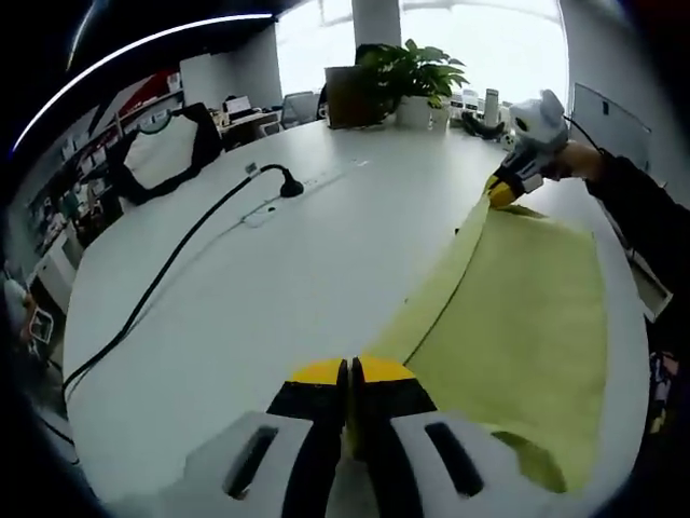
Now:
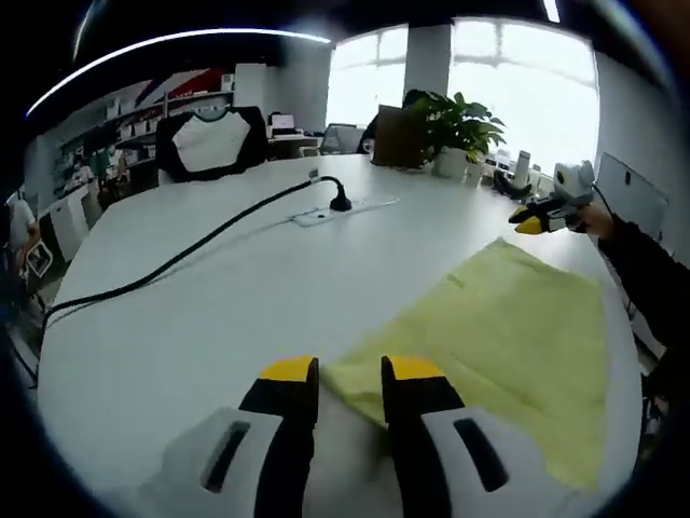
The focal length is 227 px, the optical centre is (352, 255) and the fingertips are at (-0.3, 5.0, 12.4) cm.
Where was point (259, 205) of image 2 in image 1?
[205, 217]
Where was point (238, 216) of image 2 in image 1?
[188, 234]
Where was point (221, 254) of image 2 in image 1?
[184, 277]
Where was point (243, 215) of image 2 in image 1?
[192, 232]
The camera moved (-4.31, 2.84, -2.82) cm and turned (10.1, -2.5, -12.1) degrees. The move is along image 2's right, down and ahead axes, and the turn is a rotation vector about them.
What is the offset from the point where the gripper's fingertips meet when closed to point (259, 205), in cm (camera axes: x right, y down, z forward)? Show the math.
Same point in image 1: (205, 217)
Lens distortion: too large to triangulate
Depth ≈ 27.8 cm
Right of the camera ≈ -12.4 cm
Down from the camera ≈ -6.7 cm
Offset = (right, down, depth) - fingertips = (-12.4, -6.7, 27.8) - (-0.3, 5.0, 12.4) = (-12.1, -11.7, 15.4) cm
Between the fingers? no
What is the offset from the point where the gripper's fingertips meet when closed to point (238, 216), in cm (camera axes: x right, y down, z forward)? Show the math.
Same point in image 1: (188, 234)
Lens distortion: too large to triangulate
Depth ≈ 25.8 cm
Right of the camera ≈ -14.4 cm
Down from the camera ≈ -5.0 cm
Offset = (right, down, depth) - fingertips = (-14.4, -5.0, 25.8) - (-0.3, 5.0, 12.4) = (-14.1, -10.0, 13.4) cm
Between the fingers? no
